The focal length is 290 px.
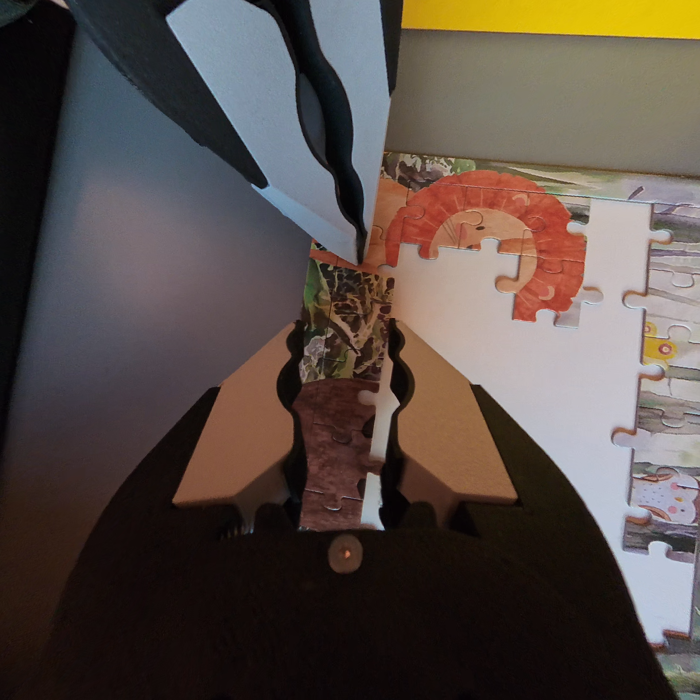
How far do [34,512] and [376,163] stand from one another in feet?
0.82

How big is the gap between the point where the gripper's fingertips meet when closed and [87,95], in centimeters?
21.1

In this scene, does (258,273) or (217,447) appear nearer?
(217,447)

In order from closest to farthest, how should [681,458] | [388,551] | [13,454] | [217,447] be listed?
[388,551], [217,447], [681,458], [13,454]

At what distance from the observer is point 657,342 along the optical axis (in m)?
0.14

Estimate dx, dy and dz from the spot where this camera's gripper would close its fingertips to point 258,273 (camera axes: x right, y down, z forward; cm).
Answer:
(-4.9, -2.9, 0.9)

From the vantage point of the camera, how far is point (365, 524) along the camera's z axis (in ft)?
0.49

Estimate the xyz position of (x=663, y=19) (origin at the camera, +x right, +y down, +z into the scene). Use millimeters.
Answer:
(151, -159, 141)

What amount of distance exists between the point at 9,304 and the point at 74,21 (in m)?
0.17

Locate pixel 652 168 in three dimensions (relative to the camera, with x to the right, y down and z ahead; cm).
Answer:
(15.5, -9.3, 15.1)

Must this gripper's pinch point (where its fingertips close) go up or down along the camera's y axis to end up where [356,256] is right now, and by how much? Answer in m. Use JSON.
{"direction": "up", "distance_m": 0.033}

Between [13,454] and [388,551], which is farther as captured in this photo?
[13,454]

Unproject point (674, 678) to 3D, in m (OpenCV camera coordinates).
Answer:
(0.148, 0.150, 0.134)

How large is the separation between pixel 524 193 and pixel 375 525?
0.19 meters

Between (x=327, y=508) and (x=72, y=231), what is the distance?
0.704 feet

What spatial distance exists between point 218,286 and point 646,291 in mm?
222

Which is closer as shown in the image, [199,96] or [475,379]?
[199,96]

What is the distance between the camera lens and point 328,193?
11.0 centimetres

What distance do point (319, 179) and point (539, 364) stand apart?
0.13 metres

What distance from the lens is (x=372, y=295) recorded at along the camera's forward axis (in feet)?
0.51

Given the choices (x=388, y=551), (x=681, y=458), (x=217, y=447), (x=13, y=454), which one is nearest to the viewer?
(x=388, y=551)

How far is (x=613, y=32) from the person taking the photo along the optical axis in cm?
14.9

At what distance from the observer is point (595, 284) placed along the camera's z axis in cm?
14.9

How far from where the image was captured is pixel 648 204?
0.489 ft

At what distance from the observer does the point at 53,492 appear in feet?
0.53

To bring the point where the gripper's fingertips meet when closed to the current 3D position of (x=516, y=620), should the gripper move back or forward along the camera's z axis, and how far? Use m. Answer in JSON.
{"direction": "back", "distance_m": 0.110}

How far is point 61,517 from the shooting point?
0.16 meters
